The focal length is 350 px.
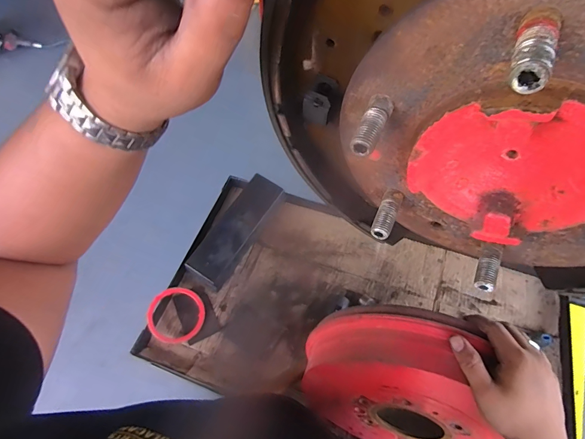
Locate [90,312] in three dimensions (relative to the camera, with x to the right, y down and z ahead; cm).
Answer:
(-88.1, 40.6, 154.3)

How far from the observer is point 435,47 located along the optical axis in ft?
0.471

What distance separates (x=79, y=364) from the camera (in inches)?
59.51

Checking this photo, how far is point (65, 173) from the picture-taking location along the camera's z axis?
0.229m

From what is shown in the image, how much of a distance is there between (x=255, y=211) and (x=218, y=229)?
0.094 m

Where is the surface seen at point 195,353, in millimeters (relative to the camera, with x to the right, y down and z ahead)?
(-194, 270, 712)

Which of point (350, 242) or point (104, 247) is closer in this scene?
point (350, 242)

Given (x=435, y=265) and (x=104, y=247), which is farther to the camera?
(x=104, y=247)

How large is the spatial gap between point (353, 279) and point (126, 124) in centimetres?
66.5

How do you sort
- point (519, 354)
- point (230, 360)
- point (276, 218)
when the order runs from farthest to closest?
point (276, 218) → point (230, 360) → point (519, 354)

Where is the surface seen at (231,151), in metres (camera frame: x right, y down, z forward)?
(-0.291, -0.324, 1.675)

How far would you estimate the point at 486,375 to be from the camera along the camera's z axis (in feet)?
1.187

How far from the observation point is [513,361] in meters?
0.365

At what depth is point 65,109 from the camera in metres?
0.195

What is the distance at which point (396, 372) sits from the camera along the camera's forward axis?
1.468ft

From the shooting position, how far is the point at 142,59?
0.143 m

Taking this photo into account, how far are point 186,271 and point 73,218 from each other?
55.6 centimetres

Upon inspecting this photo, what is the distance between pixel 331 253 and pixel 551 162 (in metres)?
0.666

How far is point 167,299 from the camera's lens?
0.767 m

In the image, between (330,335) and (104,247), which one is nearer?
(330,335)

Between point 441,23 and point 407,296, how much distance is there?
0.714 m

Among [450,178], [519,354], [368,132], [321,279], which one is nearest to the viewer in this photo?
[368,132]

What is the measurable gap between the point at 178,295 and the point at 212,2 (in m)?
0.727
